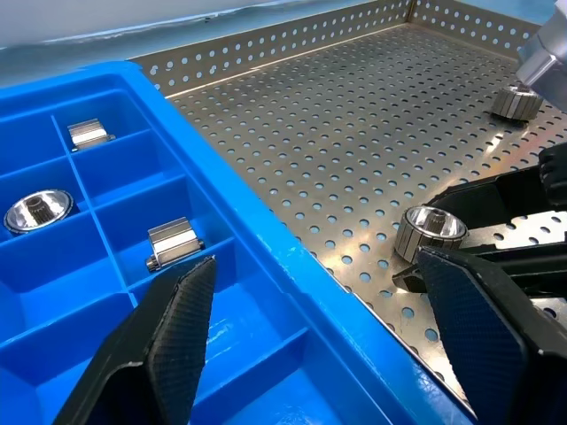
Q1. Along the viewing direction, how far away is the spot at pixel 424,338?
A1. 0.177 m.

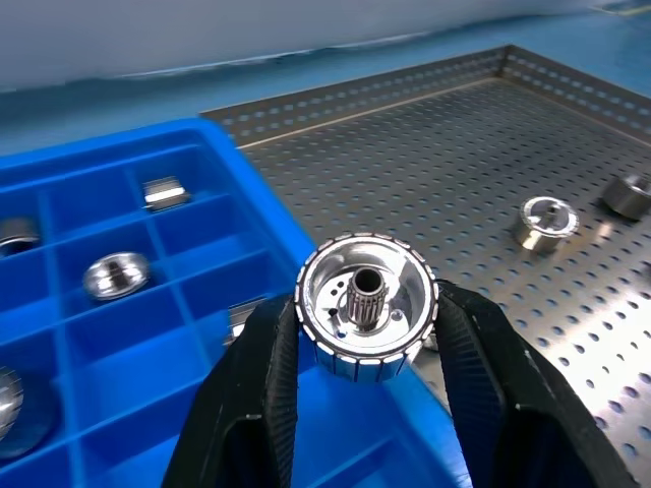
Q2. Along the viewing direction, how far away is the spot at pixel 267,48?
A2. 0.512 m.

